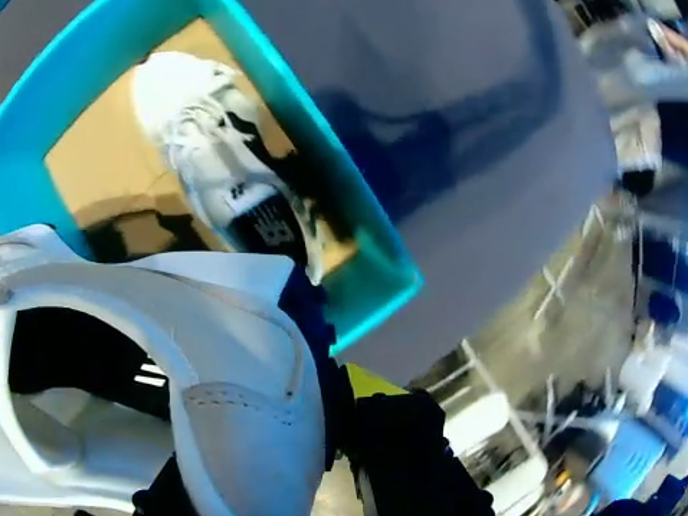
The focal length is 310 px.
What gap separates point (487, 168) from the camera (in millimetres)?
390

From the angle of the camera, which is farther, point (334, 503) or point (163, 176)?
point (334, 503)

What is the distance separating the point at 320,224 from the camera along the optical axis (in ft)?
1.15

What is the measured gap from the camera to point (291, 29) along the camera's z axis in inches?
11.17

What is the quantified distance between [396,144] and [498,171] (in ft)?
0.56

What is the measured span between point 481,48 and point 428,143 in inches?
7.67

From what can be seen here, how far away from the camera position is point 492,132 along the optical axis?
37.9 centimetres

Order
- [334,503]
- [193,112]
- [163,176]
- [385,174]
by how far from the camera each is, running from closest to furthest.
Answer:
[193,112], [163,176], [385,174], [334,503]

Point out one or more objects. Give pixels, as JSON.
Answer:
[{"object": "shoe", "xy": [189, 372]}]

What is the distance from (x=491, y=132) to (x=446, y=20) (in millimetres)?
178

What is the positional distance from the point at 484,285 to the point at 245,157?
1.273 feet

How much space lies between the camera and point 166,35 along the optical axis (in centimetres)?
23.5

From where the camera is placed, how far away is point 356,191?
227mm

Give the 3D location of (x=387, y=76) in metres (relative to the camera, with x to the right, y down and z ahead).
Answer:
(0.059, -0.222, 0.326)

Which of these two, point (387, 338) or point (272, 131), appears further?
point (387, 338)

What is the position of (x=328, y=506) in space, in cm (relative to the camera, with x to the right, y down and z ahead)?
(-5.6, 189.7, 174.3)

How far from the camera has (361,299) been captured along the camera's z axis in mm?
274

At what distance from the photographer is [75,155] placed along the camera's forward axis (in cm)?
24.7
